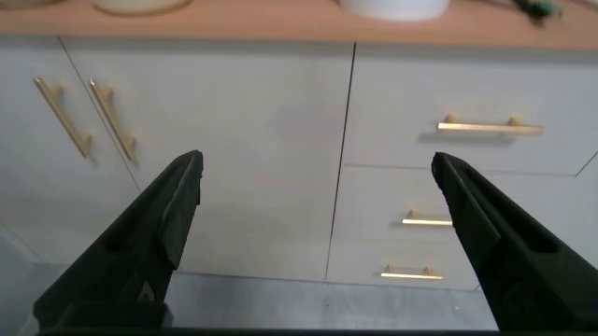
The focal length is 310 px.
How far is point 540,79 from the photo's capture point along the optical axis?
391mm

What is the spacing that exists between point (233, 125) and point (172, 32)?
15.2 centimetres

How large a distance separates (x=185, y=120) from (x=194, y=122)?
0.046 feet

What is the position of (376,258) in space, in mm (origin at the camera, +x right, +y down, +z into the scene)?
(177, 211, 716)

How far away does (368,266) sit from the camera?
0.746m

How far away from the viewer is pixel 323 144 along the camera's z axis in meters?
0.479

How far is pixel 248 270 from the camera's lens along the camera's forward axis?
0.804 metres

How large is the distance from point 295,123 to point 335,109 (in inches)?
2.47

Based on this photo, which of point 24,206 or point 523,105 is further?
point 24,206

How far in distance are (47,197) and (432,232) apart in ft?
2.593

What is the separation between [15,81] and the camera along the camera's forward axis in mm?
426

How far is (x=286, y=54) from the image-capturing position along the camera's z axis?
381 millimetres

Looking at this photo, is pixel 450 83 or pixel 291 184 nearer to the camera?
pixel 450 83

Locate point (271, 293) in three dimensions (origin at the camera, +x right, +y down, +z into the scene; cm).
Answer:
(-8.1, 36.3, 88.4)

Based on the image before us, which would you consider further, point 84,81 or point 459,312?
point 459,312

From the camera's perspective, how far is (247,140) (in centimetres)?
48.4

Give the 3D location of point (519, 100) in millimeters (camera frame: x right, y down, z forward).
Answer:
(294, -90, 414)

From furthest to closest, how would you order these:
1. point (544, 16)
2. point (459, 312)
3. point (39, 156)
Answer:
1. point (459, 312)
2. point (39, 156)
3. point (544, 16)

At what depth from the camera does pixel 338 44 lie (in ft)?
1.207

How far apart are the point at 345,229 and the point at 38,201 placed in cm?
63.8

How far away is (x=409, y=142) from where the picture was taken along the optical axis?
47.2 centimetres

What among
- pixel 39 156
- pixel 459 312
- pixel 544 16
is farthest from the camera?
pixel 459 312

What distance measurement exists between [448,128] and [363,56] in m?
0.163
